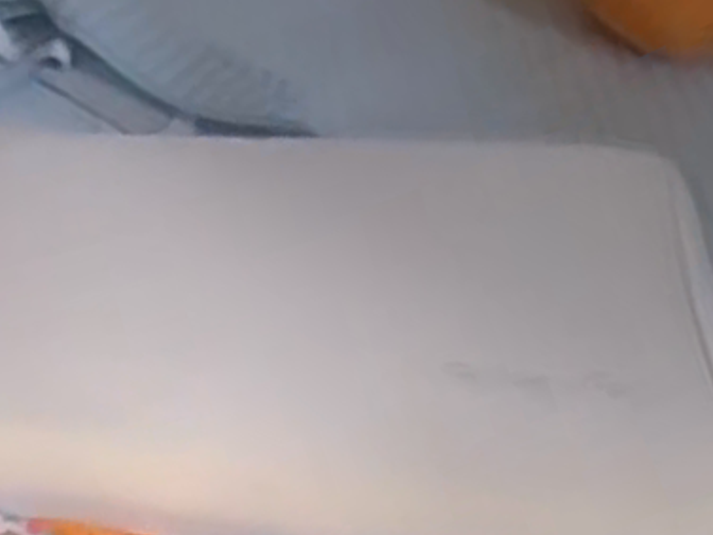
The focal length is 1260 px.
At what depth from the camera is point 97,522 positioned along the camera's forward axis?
2.665 ft

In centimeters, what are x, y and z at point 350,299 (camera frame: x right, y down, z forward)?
(-0.4, 2.3, 88.4)

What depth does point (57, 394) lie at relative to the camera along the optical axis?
2.706ft

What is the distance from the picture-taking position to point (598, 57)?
4.206ft

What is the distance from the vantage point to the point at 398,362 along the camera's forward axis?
87.2 centimetres

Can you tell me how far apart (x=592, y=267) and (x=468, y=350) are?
0.105m

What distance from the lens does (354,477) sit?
861mm

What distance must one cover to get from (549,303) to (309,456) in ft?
0.635

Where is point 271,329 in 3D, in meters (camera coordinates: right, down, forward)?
(-0.060, 0.044, 0.878)

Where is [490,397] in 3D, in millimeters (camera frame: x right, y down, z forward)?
(91, 89, 860)

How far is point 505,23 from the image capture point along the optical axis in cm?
134.3

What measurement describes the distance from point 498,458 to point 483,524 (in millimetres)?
46

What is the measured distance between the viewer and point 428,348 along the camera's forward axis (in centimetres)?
86.9

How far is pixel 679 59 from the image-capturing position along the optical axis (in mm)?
1238

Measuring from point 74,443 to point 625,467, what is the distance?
1.193ft

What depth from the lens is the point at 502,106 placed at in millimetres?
1307
